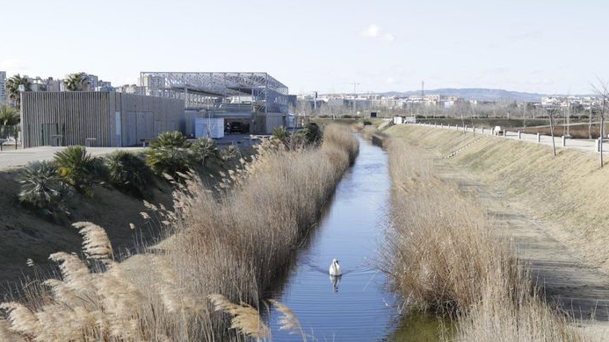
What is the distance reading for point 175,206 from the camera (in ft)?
45.0

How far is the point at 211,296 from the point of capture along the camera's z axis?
5.82 metres

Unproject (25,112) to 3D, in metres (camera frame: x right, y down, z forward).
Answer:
(-13.23, -2.76, 39.61)

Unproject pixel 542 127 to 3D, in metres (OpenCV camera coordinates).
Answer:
(22.98, -4.20, 78.09)

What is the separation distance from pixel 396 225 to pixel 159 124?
111ft

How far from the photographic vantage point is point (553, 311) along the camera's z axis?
37.9 ft

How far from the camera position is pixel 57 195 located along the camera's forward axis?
68.7 feet

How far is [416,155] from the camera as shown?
123 ft

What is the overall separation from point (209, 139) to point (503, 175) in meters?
13.3

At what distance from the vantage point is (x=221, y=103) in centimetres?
7741

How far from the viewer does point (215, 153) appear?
35434mm

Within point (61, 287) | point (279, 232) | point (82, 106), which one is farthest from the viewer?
point (82, 106)

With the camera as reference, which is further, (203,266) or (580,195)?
(580,195)

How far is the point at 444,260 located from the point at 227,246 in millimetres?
3439

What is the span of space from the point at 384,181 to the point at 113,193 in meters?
16.7

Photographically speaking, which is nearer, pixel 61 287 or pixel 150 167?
pixel 61 287

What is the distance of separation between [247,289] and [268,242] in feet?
12.0

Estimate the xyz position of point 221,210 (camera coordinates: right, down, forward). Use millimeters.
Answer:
(-1468, 700, 14628)

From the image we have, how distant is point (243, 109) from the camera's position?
72.3 metres

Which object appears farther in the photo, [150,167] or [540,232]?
[150,167]

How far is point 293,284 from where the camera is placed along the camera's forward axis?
52.3 feet

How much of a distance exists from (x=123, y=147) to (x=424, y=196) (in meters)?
25.5

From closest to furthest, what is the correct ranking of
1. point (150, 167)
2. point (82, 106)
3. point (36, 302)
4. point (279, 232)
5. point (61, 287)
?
point (61, 287), point (36, 302), point (279, 232), point (150, 167), point (82, 106)
